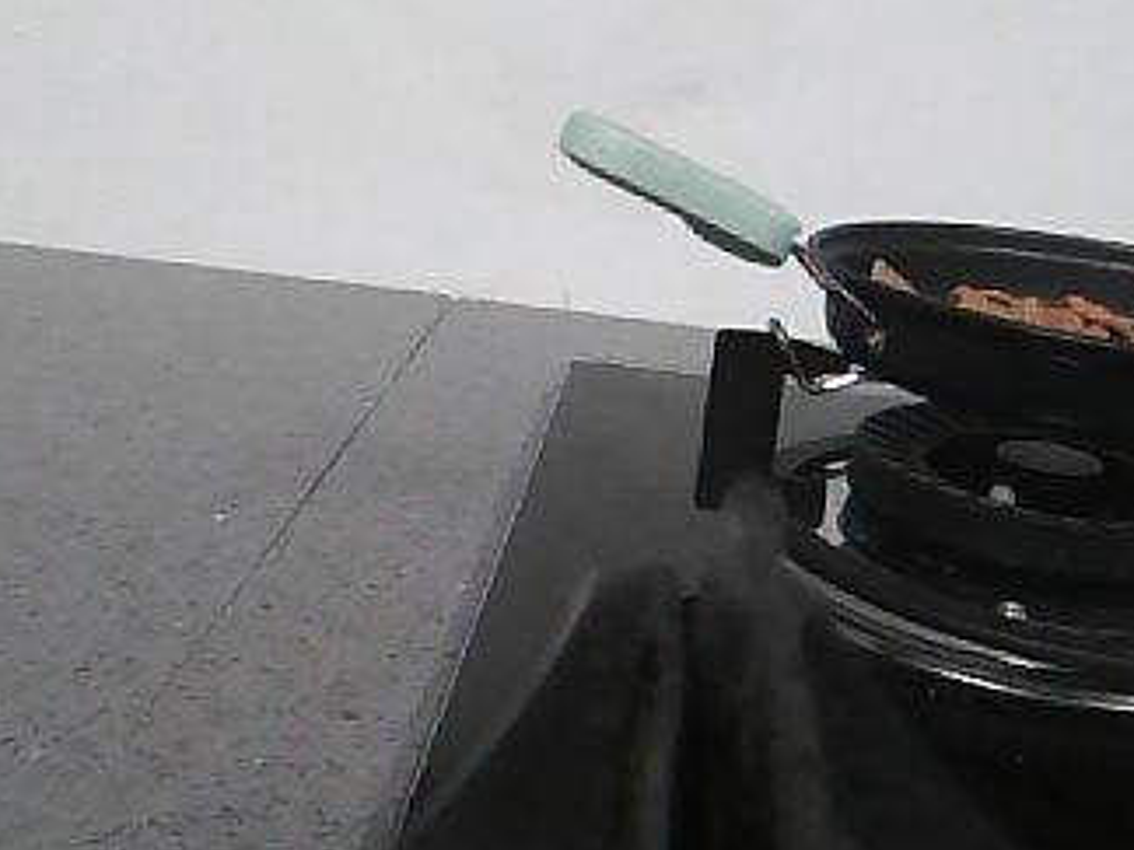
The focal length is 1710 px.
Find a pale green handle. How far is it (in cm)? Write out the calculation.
Position in the image: (677, 183)
Opposite edges: (560, 131), (797, 250)
Apparent size = √((797 - 560)² + (250 - 131)²) = 265 px
Real size ≈ 6.6 cm
Depth = focal length · real size / apparent size = 1710 · 6.6 / 265 = 42.6 cm
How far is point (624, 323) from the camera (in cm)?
74.9
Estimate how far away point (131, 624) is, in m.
0.407
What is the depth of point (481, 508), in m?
0.508
